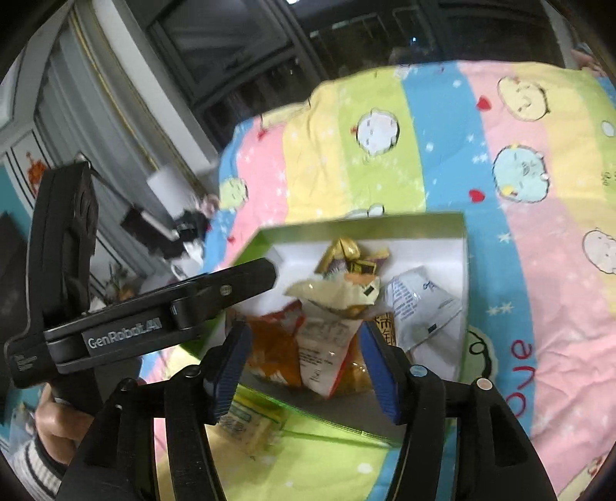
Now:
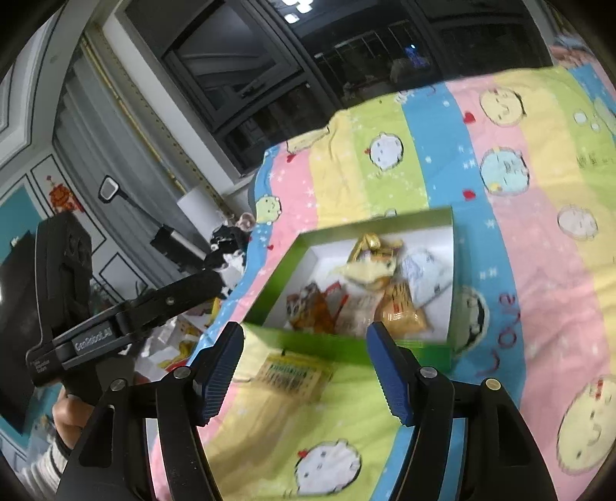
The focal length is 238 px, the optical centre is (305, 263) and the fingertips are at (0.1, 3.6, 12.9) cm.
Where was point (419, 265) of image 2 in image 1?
[411, 292]
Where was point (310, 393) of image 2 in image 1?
[254, 444]
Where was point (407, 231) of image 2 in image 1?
[398, 238]
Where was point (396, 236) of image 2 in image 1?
[382, 242]
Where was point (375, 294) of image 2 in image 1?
[349, 322]
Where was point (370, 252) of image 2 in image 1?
[345, 263]
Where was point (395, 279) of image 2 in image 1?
[376, 307]
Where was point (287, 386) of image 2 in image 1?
[229, 429]
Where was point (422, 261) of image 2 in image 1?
[416, 286]
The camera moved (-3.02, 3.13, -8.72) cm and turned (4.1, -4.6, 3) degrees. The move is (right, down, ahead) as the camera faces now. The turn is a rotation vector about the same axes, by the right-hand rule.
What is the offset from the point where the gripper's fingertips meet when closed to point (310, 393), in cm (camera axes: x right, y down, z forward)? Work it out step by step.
Same point in image 1: (254, 444)
Lens distortion: too large to triangulate
Depth ≈ 24.9 cm
Right of the camera ≈ 0.5 cm
Down from the camera ≈ 15.1 cm
From the fingertips = (right, down, depth) − fingertips = (0.5, 15.1, 24.9) − (0.1, 3.6, 12.9) = (0.4, 11.5, 12.0) cm
Between the fingers? no
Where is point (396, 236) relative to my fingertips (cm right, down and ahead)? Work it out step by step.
Same point in image 1: (382, 242)
Lens distortion: too large to triangulate
Depth ≈ 34.2 cm
Right of the camera ≈ 13.7 cm
Down from the camera ≈ -4.2 cm
From the fingertips = (right, down, depth) − fingertips = (13.7, -4.2, 34.2) − (0.1, 3.6, 12.9) = (13.6, -7.8, 21.3) cm
Between the fingers? no
